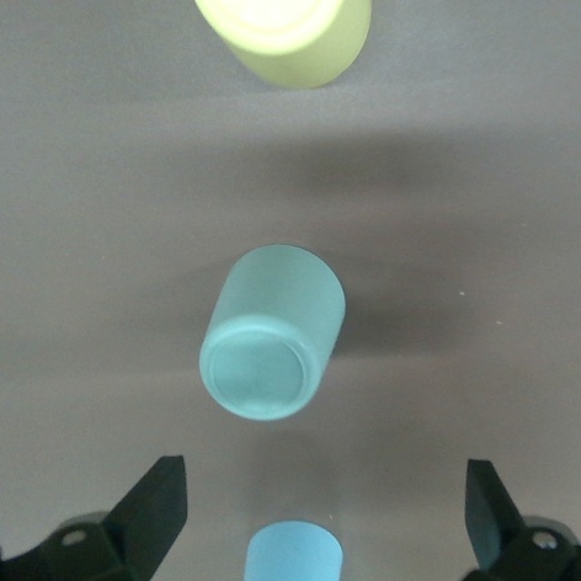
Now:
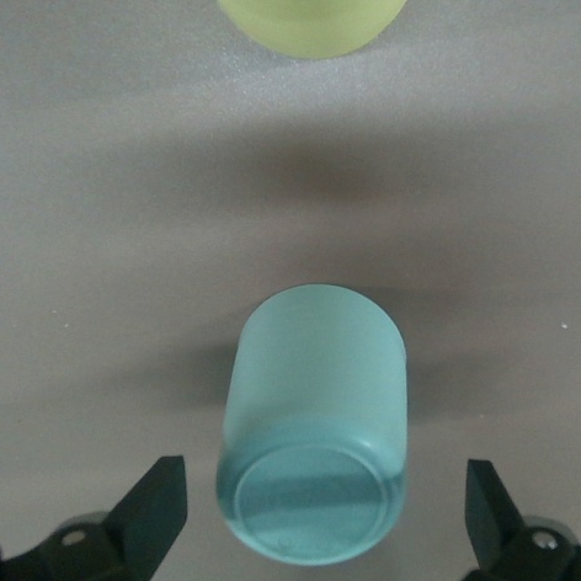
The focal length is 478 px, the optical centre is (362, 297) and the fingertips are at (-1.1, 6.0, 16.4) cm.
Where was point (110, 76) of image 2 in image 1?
[152, 87]
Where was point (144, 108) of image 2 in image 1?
[173, 111]
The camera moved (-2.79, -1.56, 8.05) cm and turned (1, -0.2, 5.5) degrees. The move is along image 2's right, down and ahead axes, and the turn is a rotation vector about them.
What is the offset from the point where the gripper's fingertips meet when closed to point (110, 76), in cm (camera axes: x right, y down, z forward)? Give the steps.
In image 1: (152, 87)
Lens distortion: small
With the camera's turn undone = (152, 87) rotated by (-1, 0.2, -5.5) degrees = (137, 118)
Parallax in y = 118 - 76 = 42 px
Pixels from centre = 118 - 297 = -179 px
Depth = (focal length · move down - pixels from centre · move ahead) / parallax = (478 · (-1.56) - (-179) · 8.05) / 42 = (-745.68 - (-1440.95)) / 42 = 695.27 / 42 = 16.6 cm
Right of the camera = (x - centre x) · depth / focal length = (110 - 362) · 16.6 / 478 = -8.8 cm
Down from the camera = (y - centre y) · depth / focal length = (76 - 297) · 16.6 / 478 = -7.7 cm
Offset = (right, down, depth) - fingertips = (-8.8, -7.7, 16.6) - (-1.1, 6.0, 16.4) = (-7.7, -13.7, 0.2) cm
Between the fingers? no
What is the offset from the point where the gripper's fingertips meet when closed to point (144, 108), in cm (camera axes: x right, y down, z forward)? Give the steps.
In image 1: (173, 111)
Lens distortion: small
With the camera's turn undone = (173, 111) rotated by (-1, 0.2, -5.5) degrees = (160, 139)
Parallax in y = 139 - 108 = 31 px
Pixels from centre = 139 - 297 = -158 px
Depth = (focal length · move down - pixels from centre · move ahead) / parallax = (478 · (-1.56) - (-158) · 8.05) / 31 = (-745.68 - (-1271.9)) / 31 = 526.22 / 31 = 17.0 cm
Right of the camera = (x - centre x) · depth / focal length = (144 - 362) · 17.0 / 478 = -7.8 cm
Down from the camera = (y - centre y) · depth / focal length = (108 - 297) · 17.0 / 478 = -6.7 cm
Offset = (right, down, depth) - fingertips = (-7.8, -6.7, 17.0) - (-1.1, 6.0, 16.4) = (-6.7, -12.7, 0.6) cm
Between the fingers? no
